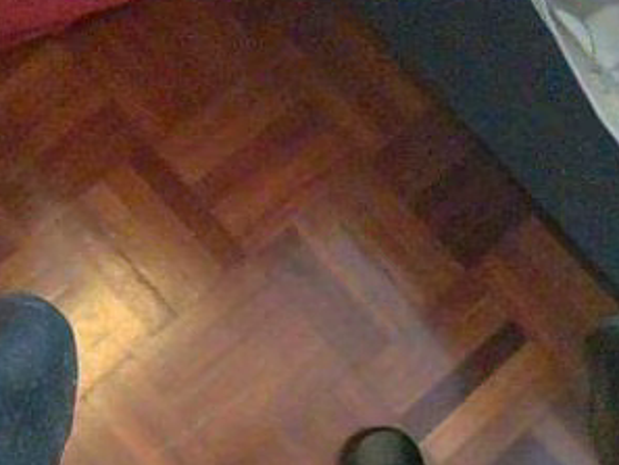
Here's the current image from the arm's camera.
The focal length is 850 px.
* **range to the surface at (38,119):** 70 cm
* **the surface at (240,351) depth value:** 67 cm
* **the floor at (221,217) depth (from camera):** 69 cm
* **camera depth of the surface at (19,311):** 9 cm
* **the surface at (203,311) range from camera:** 67 cm
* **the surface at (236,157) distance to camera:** 71 cm
